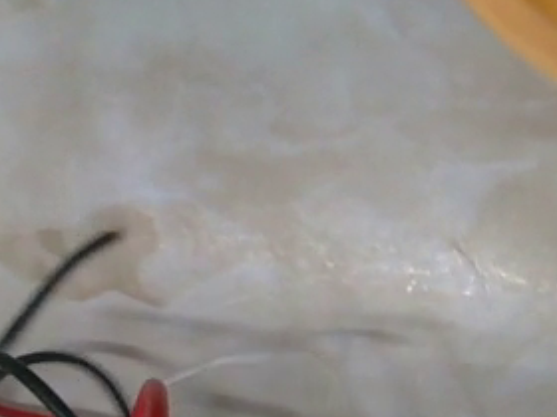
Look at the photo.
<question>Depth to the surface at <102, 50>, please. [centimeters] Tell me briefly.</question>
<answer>Around 21.5 cm.</answer>
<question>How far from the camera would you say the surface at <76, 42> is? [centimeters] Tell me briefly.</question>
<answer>About 21.8 cm.</answer>
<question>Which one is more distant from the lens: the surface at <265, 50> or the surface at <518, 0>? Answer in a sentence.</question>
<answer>The surface at <265, 50> is the farther one.</answer>
